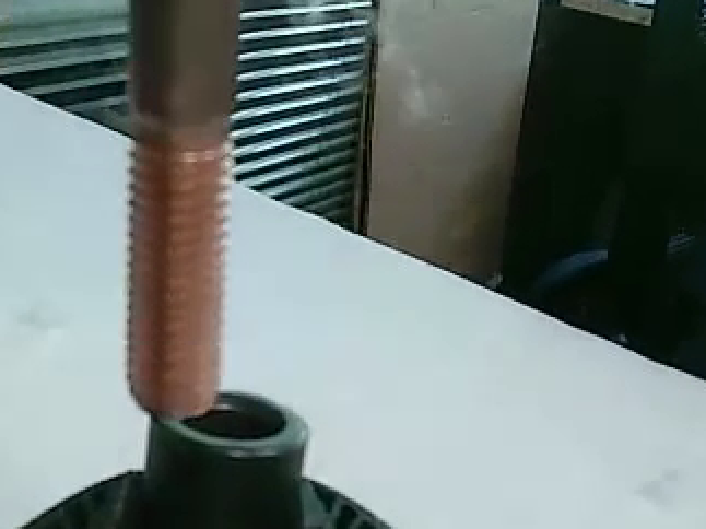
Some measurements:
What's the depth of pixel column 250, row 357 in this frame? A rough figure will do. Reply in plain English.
The camera sees pixel column 250, row 357 at a depth of 43 centimeters.

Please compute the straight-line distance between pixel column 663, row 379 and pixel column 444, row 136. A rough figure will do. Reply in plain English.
The distance of pixel column 663, row 379 from pixel column 444, row 136 is about 118 centimeters.

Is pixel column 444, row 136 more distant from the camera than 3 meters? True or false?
false

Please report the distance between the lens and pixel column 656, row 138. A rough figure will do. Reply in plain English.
In camera coordinates, pixel column 656, row 138 has a depth of 66 centimeters.

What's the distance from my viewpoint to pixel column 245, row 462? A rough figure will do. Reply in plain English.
The distance from the camera to pixel column 245, row 462 is 11 centimeters.

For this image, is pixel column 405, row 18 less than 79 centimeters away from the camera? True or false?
false

